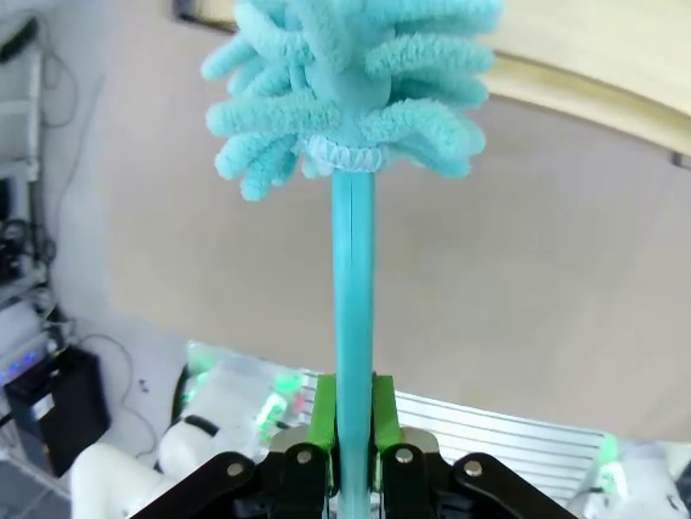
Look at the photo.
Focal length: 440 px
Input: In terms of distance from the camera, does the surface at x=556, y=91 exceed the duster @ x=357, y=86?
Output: Yes
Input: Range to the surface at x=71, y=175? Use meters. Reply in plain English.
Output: The estimated depth of the surface at x=71, y=175 from the camera is 1.66 meters.
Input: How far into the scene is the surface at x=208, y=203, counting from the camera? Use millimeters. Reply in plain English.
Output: In this image, the depth of the surface at x=208, y=203 is roughly 573 millimeters.
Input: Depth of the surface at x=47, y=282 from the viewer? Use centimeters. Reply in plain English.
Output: The surface at x=47, y=282 has a depth from the camera of 187 centimeters.
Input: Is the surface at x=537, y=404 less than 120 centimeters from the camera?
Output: Yes
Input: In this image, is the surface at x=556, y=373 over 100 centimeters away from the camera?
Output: No
